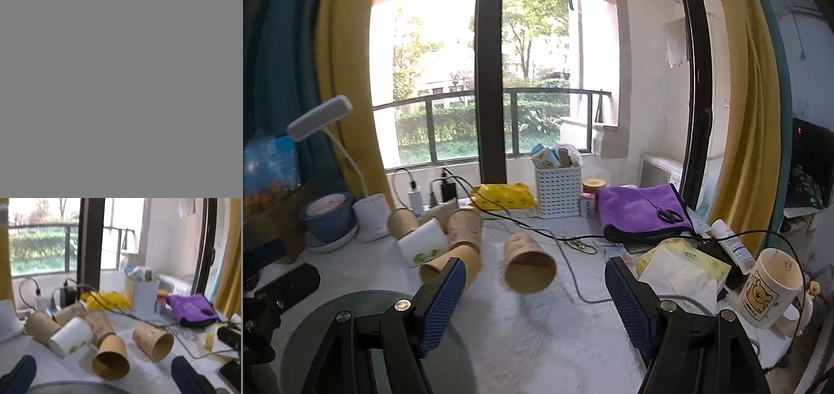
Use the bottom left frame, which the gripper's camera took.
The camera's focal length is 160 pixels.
**Question:** Length of the straight line joining the white cup near column 71, row 339 and the white lamp near column 0, row 321, in cm?
**Answer:** 21.8

**Question:** Based on this photo, what's the distance between the point at column 166, row 251 and the point at column 93, row 282, in cm?
**Answer:** 208.9

**Question:** What's the z-distance of the white lamp near column 0, row 321 from the camera, in cm?
**Answer:** 34.3

**Question:** Distance from camera to the point at column 133, row 351: does it exceed 20 cm? Return a boolean.
**Answer:** true

**Question:** is the white cup near column 71, row 339 closer than 67 cm to the camera
Return a boolean.
**Answer:** true

**Question:** Please tell me the depth of the point at column 7, row 274 as seen from the camera. Use cm.
**Answer:** 36.4

**Question:** In the actual world, the point at column 133, row 351 is how far from the point at column 135, row 226, in cm?
**Answer:** 215.1

